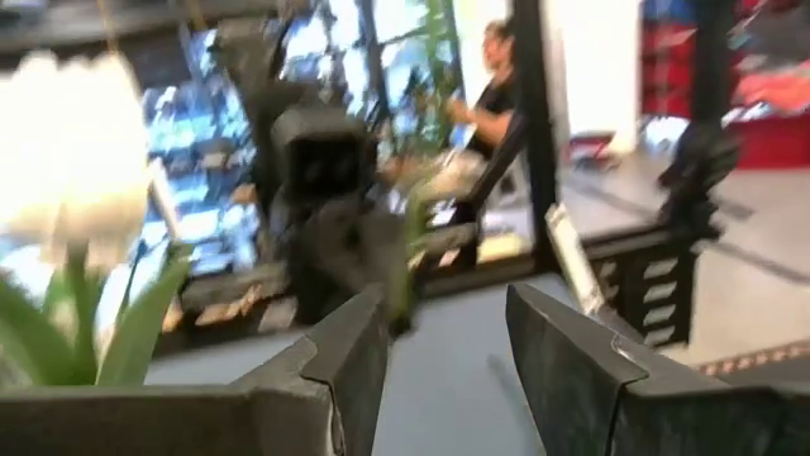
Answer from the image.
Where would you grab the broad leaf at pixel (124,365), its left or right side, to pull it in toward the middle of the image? right
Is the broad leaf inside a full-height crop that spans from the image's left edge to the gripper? yes
